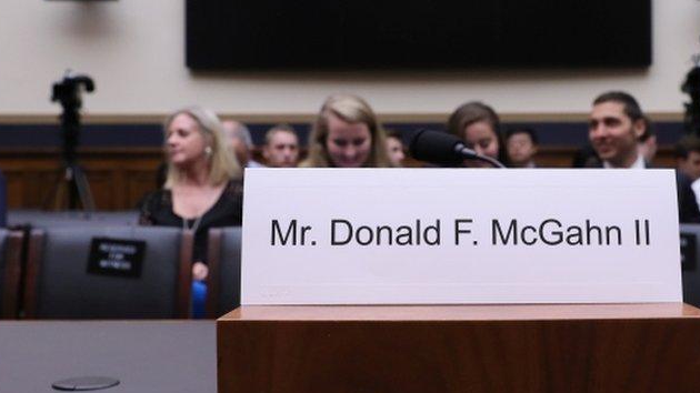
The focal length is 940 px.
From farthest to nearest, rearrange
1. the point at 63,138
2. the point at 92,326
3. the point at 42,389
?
the point at 63,138
the point at 92,326
the point at 42,389

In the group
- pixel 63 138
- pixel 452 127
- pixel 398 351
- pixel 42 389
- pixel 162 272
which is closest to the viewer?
pixel 398 351

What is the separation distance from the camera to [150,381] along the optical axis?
1192 mm

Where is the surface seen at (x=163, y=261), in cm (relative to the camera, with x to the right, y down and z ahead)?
(-44, 15, 226)

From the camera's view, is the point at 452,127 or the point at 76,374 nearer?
the point at 76,374

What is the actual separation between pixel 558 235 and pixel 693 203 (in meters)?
2.21

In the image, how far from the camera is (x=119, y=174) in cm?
720

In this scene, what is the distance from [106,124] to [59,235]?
505 cm

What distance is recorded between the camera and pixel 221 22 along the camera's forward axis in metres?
6.93

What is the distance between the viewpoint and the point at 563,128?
6.97m

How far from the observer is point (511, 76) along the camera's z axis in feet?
22.8

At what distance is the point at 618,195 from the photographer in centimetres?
85

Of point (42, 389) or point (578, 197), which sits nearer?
point (578, 197)

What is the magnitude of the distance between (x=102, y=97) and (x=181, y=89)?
61cm

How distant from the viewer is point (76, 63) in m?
7.19

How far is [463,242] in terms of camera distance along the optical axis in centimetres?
83

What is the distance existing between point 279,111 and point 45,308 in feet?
16.1

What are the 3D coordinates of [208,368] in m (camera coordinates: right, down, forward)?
(-0.19, 0.23, 1.28)

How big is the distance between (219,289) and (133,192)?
525 cm

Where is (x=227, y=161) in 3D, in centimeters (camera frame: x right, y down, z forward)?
(-42, -12, 324)

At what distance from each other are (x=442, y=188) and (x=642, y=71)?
645cm

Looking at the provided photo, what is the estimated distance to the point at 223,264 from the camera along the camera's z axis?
2.18 metres

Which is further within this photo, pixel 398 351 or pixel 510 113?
pixel 510 113
